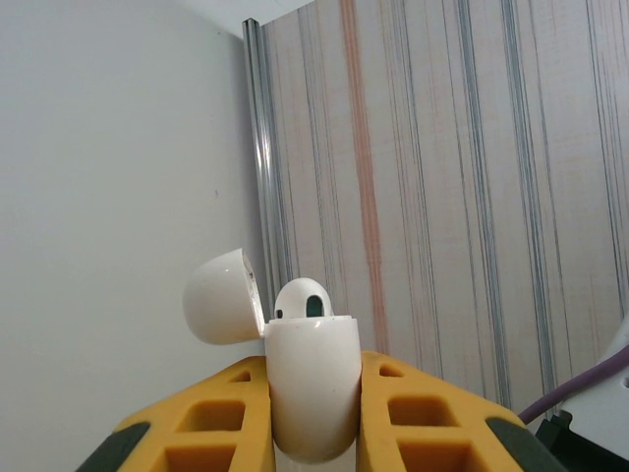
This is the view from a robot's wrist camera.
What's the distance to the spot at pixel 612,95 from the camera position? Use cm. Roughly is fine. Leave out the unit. 58
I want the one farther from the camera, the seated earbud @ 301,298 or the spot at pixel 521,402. spot at pixel 521,402
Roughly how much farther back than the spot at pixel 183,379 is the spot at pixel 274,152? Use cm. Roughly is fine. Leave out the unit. 17
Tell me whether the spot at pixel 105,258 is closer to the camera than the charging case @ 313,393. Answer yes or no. No
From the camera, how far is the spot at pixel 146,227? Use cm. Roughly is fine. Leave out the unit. 72
